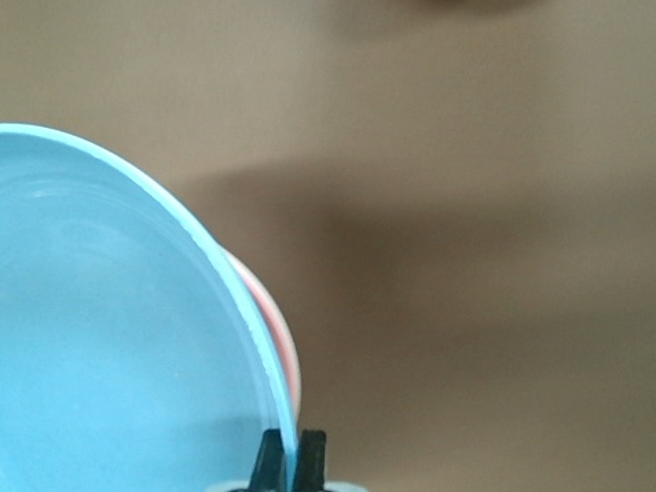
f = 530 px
[request] In terms of distance from the camera, does the surface at column 220, row 234 exceed the surface at column 138, row 205? Yes or no?
[reply] Yes.
[request] What distance is the surface at column 575, row 129 from the camera at, in metres? Tell me briefly.
[reply] Around 0.281 m.
[request] Say how far the surface at column 304, row 395 is from the surface at column 502, row 171. [metres] Tell me briefly.
[reply] Close to 0.178 m.
[request] Next, the distance between the surface at column 340, row 127 and the surface at column 625, row 202. [metres] Tell me briefly.
[reply] The distance is about 0.159 m.
[request] Roughly how much farther back than the surface at column 625, row 202 is the surface at column 304, row 395, in metres? Tell me briefly.
[reply] Just about 0.045 m.
[request] From the camera, how far is the surface at column 340, row 127, in metres? Tell me briefly.
[reply] The depth is 0.296 m.
[request] Report the depth value at the surface at column 502, row 171. [metres] Tell me briefly.
[reply] It's 0.290 m away.
